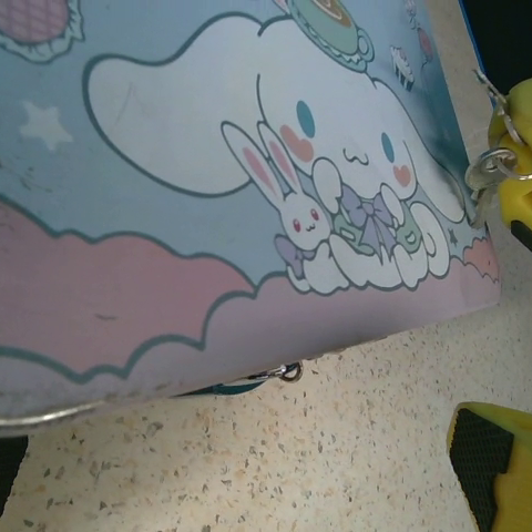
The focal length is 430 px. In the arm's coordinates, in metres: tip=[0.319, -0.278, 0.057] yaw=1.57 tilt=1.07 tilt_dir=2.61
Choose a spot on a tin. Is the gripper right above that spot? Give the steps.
Tin: at (151, 222)
Spot straight below the gripper: (127, 426)
Gap right in the image ≈ -0.041 m (as if seen from straight overhead; perspective puts the point's pixel right of the landing spot)
Gap up in the image ≈ 0.023 m
Image right, in the arm's axes = (cos(yaw), sin(yaw)) = (cos(1.57), sin(1.57)) = (0.001, 1.000)
Image up, in the arm's axes = (-sin(yaw), cos(yaw)) = (-1.000, 0.001)
Move = gap right · image right + gap up · image up = -0.041 · (0.001, 1.000) + 0.023 · (-1.000, 0.001) = (-0.023, -0.041) m
Goal = tip + move = (0.319, -0.278) + (-0.023, -0.041) = (0.296, -0.319) m
Length of the move = √((-0.023)² + (-0.041)²) = 0.047 m
Lined up (within 0.02 m)? 0.047 ≥ 0.02, so no
